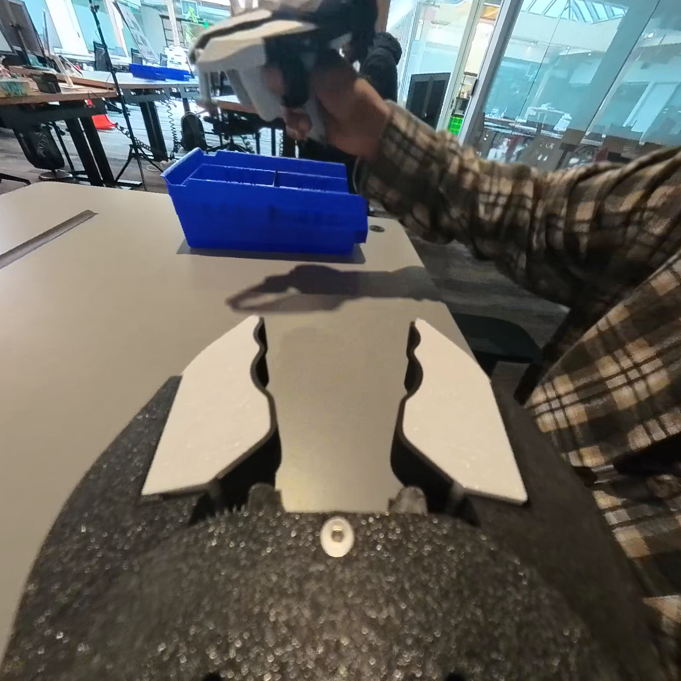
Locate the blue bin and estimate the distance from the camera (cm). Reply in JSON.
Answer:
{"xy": [265, 217], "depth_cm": 42.7}

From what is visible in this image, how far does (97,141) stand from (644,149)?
414.9cm

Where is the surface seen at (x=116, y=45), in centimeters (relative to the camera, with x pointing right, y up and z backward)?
(-344.9, 454.3, -440.6)

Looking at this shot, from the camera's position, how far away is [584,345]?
0.891 ft

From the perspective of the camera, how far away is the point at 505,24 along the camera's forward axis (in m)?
2.87

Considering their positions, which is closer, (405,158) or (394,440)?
(394,440)

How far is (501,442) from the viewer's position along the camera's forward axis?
71 millimetres

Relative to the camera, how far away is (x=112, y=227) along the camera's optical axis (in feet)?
1.54

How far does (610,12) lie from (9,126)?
4.30 m

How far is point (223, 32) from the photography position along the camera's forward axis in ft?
0.79

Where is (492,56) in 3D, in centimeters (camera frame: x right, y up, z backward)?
(161.1, 299.9, -302.2)

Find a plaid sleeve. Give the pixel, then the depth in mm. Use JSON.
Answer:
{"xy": [516, 221], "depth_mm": 347}

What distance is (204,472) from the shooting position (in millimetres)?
63

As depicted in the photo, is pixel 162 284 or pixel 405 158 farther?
pixel 162 284

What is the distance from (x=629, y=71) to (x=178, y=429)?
359.1 centimetres

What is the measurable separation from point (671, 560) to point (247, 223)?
0.54 m

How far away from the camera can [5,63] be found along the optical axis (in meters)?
2.08

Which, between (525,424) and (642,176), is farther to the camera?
(642,176)

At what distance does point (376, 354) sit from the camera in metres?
0.32
